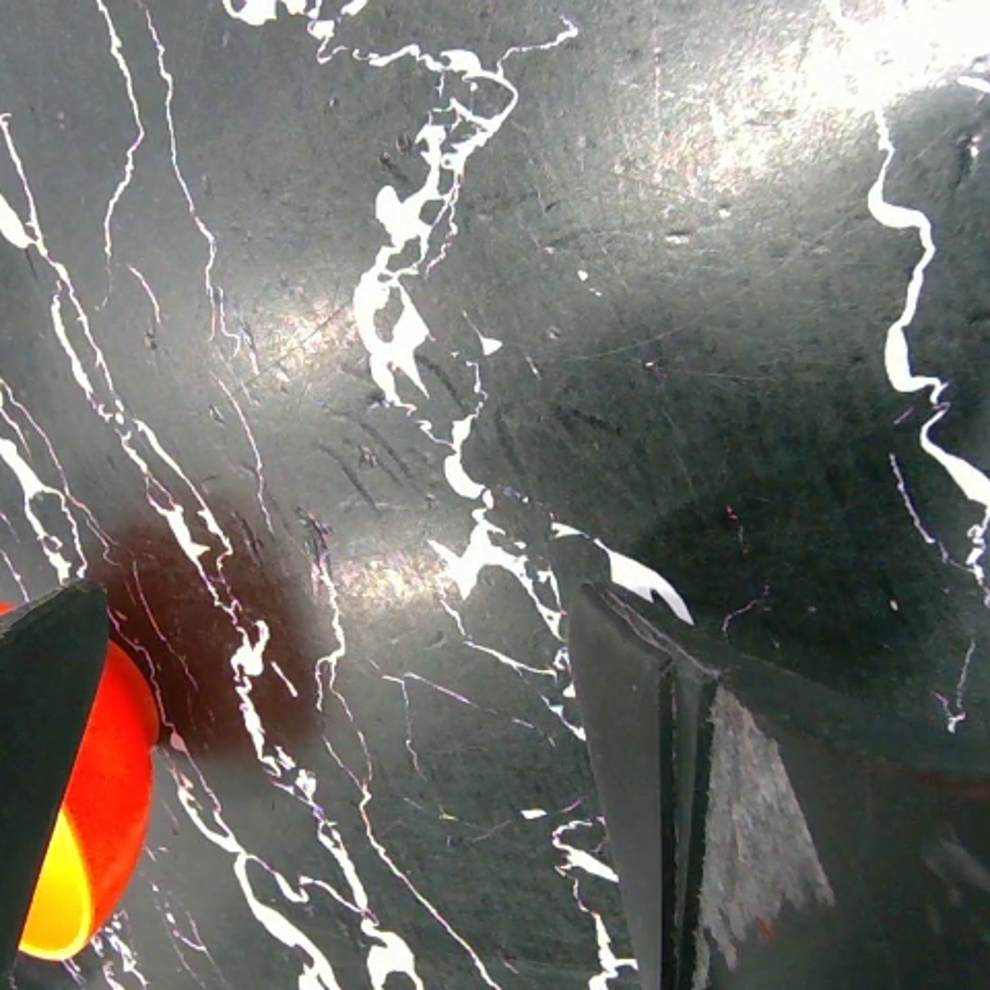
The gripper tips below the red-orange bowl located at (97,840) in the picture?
No.

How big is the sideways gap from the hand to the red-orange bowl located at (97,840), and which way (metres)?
It comes to 0.065 m to the left.

